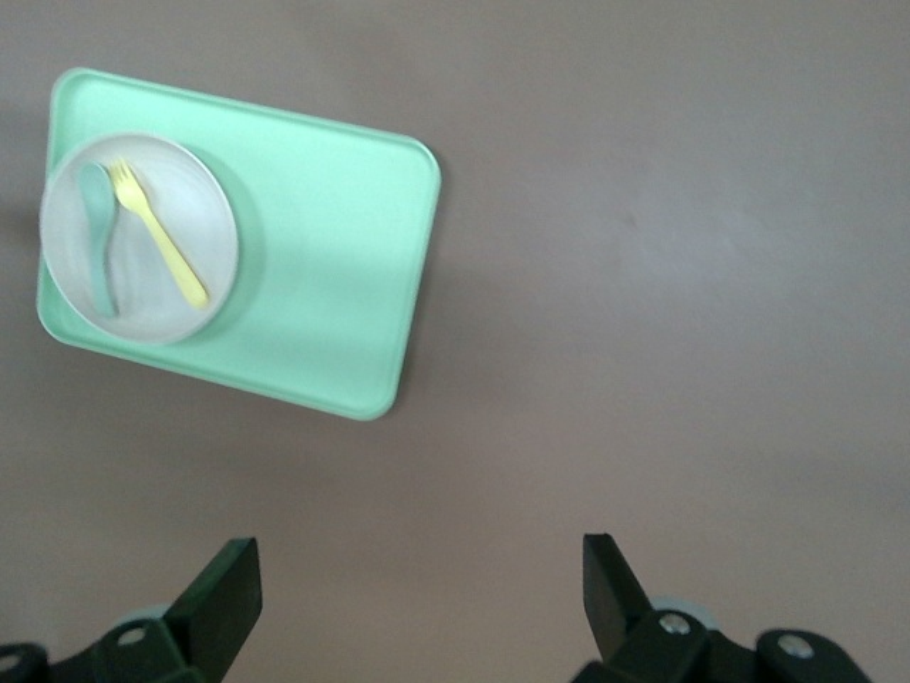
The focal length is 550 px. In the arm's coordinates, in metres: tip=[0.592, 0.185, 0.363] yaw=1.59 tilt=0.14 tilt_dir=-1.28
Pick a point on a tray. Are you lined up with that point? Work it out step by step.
Tray: at (333, 199)
Spot straight below the gripper: (496, 348)
Error right in the picture: about -0.150 m
Error up in the picture: about 0.140 m
Picture right, in the arm's axes = (cos(yaw), sin(yaw)) = (cos(1.59), sin(1.59)) = (-0.019, 1.000)
Picture up, in the arm's axes = (-sin(yaw), cos(yaw)) = (-1.000, -0.019)
Move = error right * picture right + error up * picture up = -0.150 * (-0.019, 1.000) + 0.140 * (-1.000, -0.019) = (-0.137, -0.153) m
New position = tip + move = (0.592, 0.185) + (-0.137, -0.153) = (0.455, 0.032) m
Length of the move = sqrt((-0.137)^2 + (-0.153)^2) = 0.205 m
Lined up (within 0.02 m)? 0.205 >= 0.02, so no
